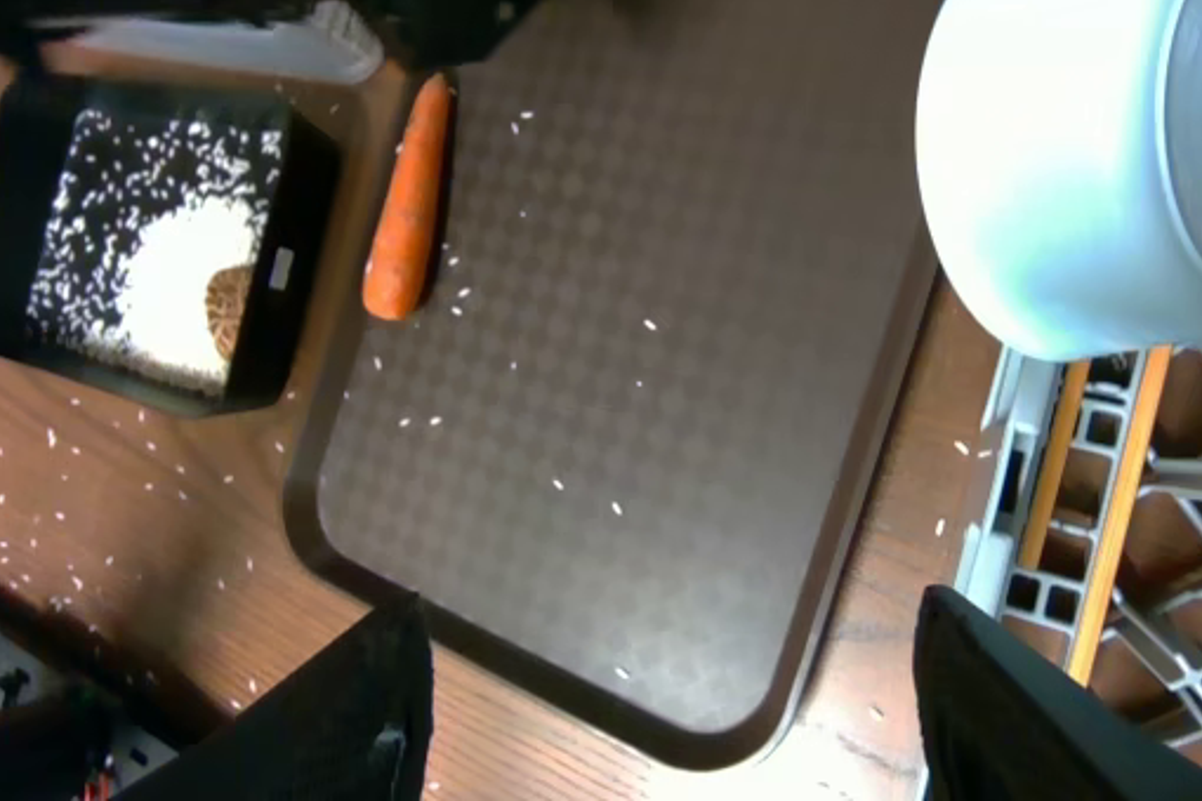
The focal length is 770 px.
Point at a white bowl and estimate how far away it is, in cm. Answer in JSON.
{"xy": [1137, 133], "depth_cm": 15.7}
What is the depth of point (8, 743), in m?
0.401
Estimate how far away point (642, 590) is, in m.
0.351
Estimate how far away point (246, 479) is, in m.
0.447
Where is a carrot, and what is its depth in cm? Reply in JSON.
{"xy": [408, 220], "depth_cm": 39.7}
